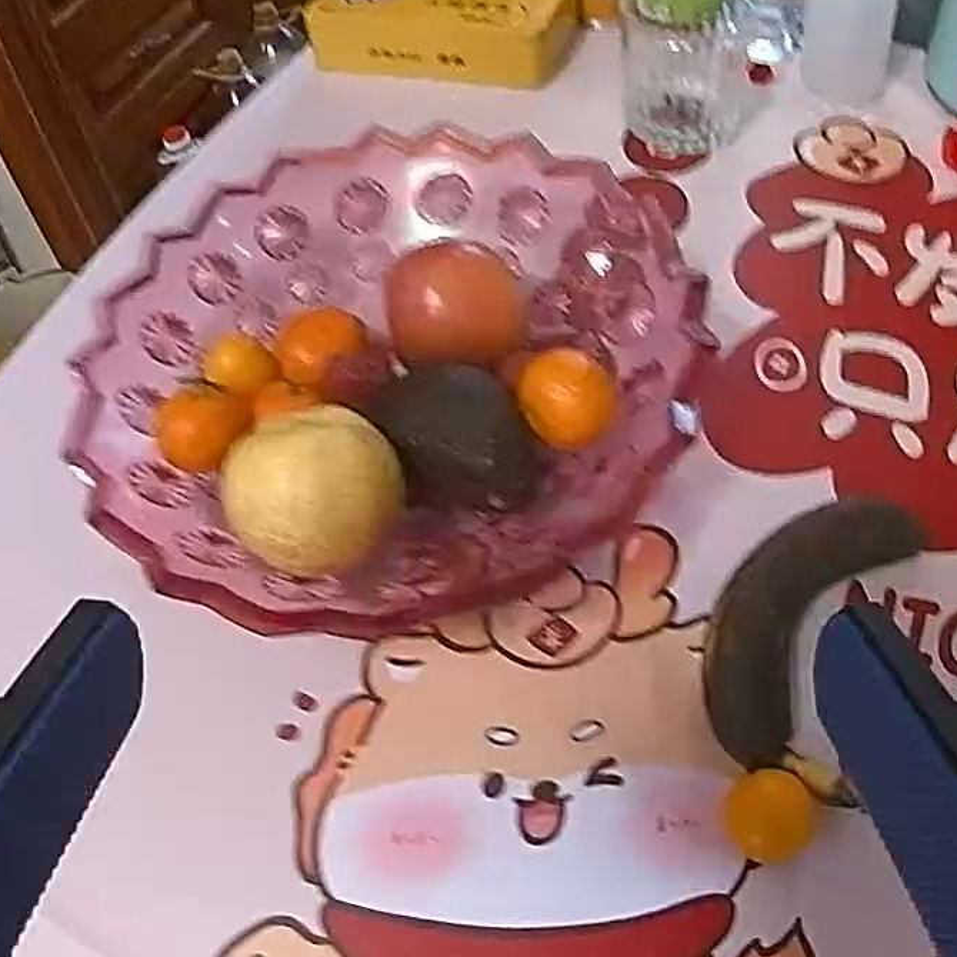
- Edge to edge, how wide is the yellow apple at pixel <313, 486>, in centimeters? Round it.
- 6cm.
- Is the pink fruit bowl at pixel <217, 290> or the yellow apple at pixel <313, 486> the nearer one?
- The yellow apple.
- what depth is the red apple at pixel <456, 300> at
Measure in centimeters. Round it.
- 38cm.
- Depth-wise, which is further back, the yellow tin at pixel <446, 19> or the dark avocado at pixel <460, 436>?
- The yellow tin.
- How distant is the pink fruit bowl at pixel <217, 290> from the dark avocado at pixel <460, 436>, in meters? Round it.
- 0.16m.
